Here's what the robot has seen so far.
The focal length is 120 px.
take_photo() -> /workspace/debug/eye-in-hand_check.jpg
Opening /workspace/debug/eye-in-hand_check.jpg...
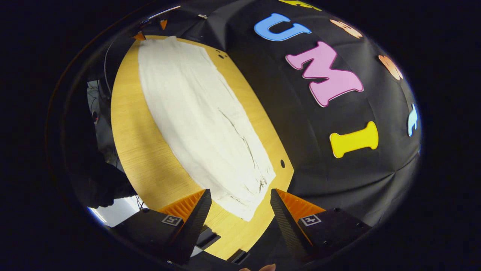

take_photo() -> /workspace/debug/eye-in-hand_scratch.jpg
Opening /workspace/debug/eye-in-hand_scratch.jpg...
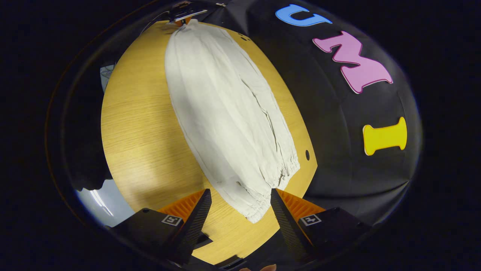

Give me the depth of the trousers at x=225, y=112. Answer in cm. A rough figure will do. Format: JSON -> {"result_cm": 22}
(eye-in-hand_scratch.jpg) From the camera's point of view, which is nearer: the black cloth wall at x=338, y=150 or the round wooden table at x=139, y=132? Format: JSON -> {"result": "round wooden table"}
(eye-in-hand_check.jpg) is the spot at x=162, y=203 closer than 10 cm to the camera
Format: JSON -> {"result": false}
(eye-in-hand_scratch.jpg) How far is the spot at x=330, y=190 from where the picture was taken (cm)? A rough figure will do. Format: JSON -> {"result_cm": 57}
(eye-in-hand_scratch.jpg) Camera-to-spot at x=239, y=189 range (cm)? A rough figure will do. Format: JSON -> {"result_cm": 21}
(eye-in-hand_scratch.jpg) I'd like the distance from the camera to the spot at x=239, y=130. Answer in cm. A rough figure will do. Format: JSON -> {"result_cm": 24}
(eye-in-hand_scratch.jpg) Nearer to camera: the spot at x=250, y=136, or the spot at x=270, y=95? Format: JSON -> {"result": "spot at x=250, y=136"}
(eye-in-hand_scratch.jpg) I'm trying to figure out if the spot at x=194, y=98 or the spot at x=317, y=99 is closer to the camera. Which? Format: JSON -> {"result": "spot at x=194, y=98"}
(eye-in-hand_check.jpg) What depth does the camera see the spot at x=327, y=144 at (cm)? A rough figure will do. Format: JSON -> {"result_cm": 65}
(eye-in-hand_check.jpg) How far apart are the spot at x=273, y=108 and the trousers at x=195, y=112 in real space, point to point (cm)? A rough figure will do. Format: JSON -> {"result_cm": 58}
